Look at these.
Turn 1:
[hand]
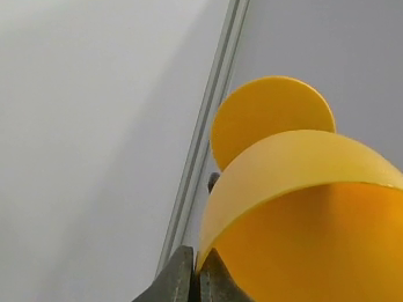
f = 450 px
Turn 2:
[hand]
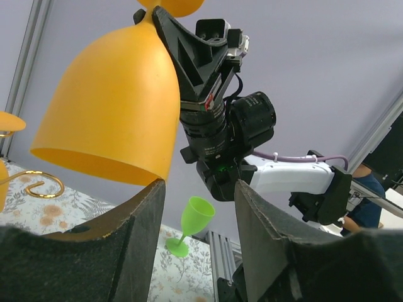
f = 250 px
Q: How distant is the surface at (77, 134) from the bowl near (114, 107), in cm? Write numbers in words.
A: Two centimetres.
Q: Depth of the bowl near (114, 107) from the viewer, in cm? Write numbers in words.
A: Twelve centimetres.
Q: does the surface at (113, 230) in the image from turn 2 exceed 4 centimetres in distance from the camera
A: Yep.
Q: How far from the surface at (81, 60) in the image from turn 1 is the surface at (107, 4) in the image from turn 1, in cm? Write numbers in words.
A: Eight centimetres.
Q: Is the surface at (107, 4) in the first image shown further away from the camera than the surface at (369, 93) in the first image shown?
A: Nope.
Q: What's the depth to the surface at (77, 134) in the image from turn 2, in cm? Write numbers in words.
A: Twelve centimetres.
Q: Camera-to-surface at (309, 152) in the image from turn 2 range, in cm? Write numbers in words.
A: Forty-nine centimetres.
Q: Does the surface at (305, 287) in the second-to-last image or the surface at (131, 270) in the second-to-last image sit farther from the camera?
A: The surface at (131, 270) in the second-to-last image.
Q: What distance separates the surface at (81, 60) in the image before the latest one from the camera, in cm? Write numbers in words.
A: Fifty-eight centimetres.
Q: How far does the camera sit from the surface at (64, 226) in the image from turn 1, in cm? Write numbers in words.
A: Sixty-three centimetres.
